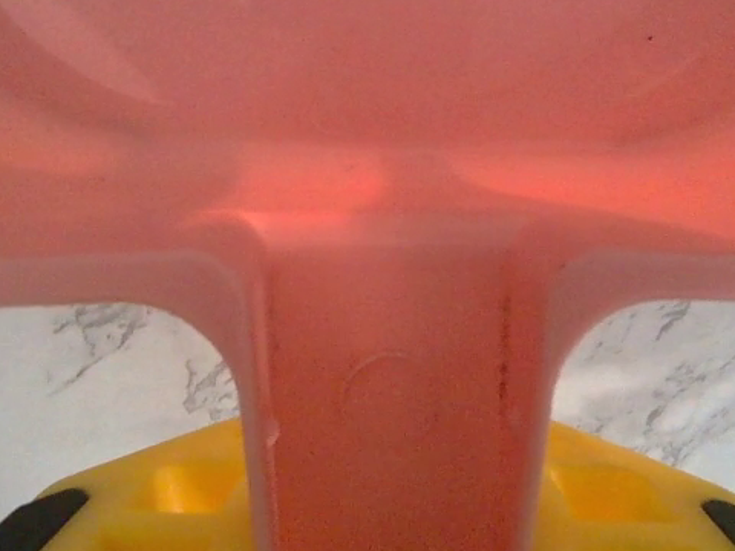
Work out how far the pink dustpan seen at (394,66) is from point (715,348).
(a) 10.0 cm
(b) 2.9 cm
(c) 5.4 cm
a
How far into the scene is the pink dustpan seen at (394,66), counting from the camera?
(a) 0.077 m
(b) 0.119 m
a
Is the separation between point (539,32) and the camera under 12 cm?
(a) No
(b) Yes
b
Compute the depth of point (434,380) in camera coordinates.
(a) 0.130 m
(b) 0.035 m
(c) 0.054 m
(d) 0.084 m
c
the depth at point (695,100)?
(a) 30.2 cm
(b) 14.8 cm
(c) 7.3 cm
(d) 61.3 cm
c
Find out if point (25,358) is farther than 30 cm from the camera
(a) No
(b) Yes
a
